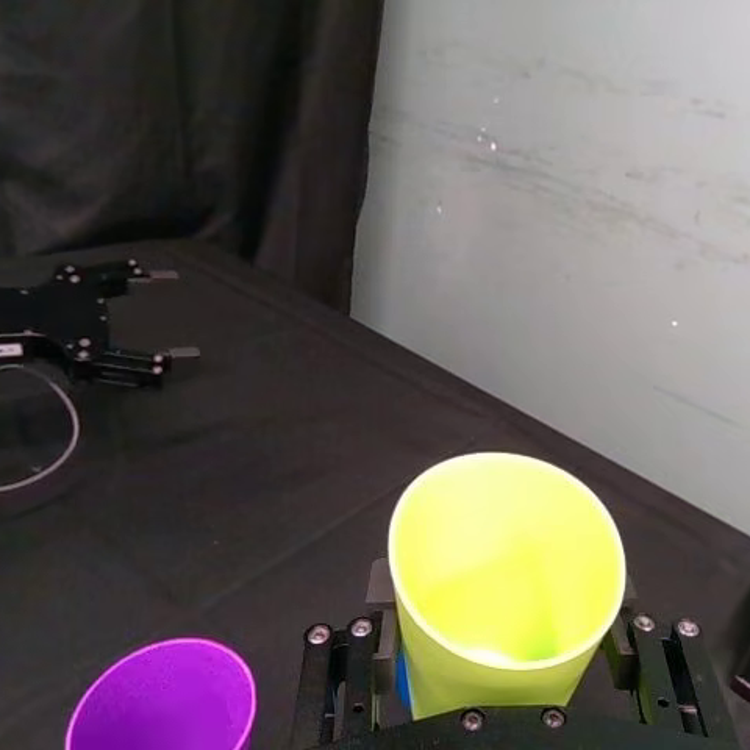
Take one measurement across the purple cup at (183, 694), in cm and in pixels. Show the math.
Physical size: about 6.1 cm
Endpoints: (85, 694), (255, 694)
Size in the image = 255 - 85 = 170 px
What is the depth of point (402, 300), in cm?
105.7
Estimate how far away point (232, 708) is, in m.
0.259
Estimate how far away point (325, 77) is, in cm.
82.2
